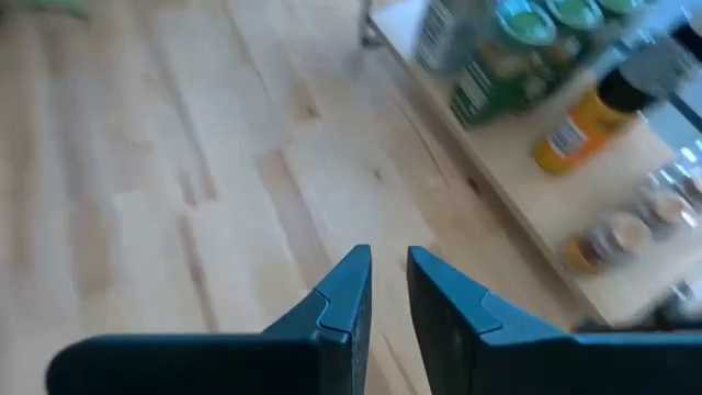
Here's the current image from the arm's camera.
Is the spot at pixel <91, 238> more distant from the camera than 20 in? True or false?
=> false
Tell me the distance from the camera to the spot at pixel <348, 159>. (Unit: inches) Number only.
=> 15.0
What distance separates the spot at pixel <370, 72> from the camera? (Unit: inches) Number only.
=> 17.3
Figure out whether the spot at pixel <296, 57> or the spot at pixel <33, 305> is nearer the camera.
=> spot at pixel <33, 305>
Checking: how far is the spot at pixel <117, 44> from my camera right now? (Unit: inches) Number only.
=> 16.6
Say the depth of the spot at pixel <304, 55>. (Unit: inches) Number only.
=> 17.4
